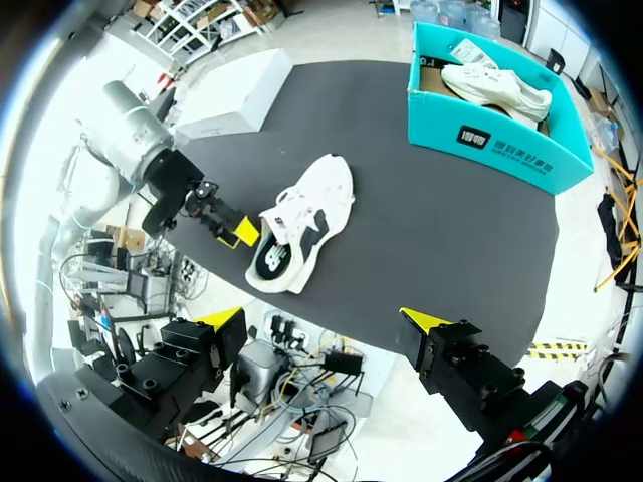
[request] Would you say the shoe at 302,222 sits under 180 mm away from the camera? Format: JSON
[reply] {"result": false}
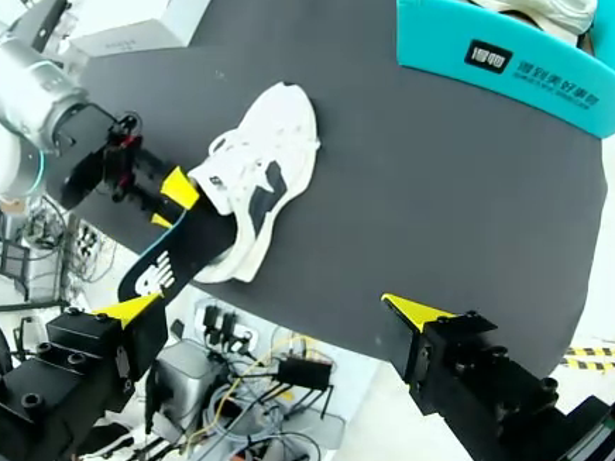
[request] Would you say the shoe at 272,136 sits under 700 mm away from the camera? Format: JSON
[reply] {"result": true}
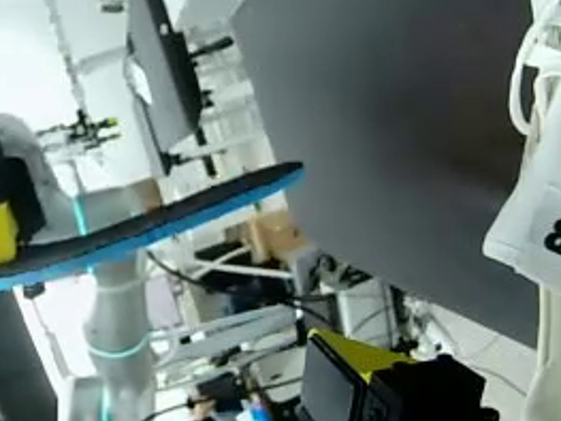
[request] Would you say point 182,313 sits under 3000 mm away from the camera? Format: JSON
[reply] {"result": false}
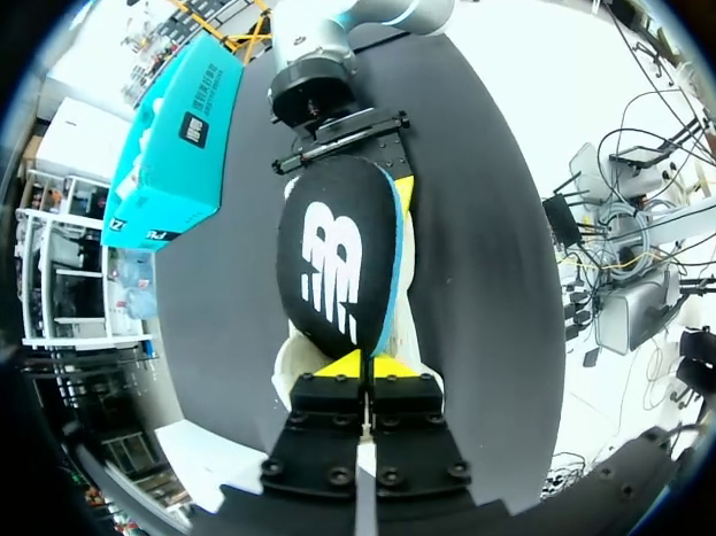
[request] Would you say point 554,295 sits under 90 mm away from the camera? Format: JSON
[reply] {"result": false}
